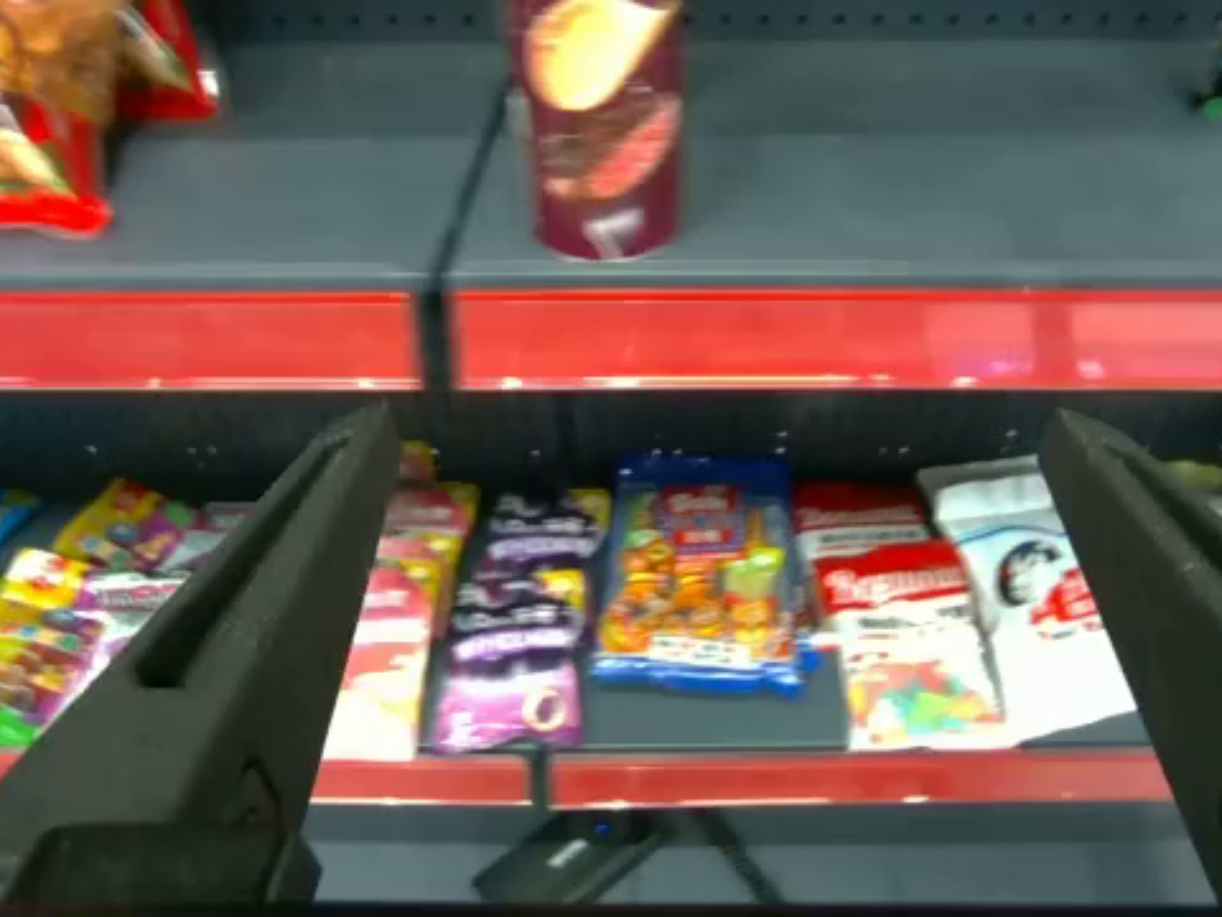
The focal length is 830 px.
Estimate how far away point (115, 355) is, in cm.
35.4
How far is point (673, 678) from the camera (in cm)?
65.4
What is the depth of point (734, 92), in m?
0.490
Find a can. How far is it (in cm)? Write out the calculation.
Position in the image: (594, 47)
Opposite edges: (530, 129), (681, 129)
Span in the image = 681 - 530 = 151 px
Real span ~ 5.7 cm
Depth = focal length * real span / span in the image = 830 * 5.7 / 151 = 31.3 cm
